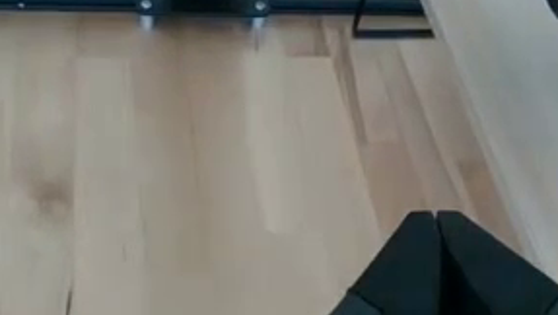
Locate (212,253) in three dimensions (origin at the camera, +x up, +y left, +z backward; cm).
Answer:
(-7.4, 4.9, -49.7)

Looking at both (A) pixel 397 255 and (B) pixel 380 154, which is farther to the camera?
(B) pixel 380 154

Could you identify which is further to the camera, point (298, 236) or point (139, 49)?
point (139, 49)

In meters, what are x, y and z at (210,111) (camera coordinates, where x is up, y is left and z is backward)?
(0.042, 0.059, -0.573)

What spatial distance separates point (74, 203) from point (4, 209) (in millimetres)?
48

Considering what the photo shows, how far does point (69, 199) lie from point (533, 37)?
387mm

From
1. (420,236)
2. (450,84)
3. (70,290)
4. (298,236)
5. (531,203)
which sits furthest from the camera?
(450,84)

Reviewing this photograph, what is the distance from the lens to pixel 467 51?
0.452 m

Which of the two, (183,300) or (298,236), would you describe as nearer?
(183,300)

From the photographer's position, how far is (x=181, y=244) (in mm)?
497

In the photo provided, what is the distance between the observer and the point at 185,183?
0.527 m

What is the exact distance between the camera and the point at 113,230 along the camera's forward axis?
496 millimetres

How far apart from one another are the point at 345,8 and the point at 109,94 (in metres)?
0.261

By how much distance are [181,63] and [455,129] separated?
273mm

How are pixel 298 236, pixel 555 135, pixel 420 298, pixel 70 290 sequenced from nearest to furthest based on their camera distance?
1. pixel 420 298
2. pixel 555 135
3. pixel 70 290
4. pixel 298 236

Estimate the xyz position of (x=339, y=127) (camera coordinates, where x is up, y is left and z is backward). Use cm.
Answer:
(2.9, -5.8, -58.3)

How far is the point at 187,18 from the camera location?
0.632 m

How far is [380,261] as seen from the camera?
0.083m

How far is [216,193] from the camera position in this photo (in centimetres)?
52.6

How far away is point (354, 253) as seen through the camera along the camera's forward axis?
0.512 meters

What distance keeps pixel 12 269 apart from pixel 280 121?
0.245 metres

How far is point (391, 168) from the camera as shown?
566mm

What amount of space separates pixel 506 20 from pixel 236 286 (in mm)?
299
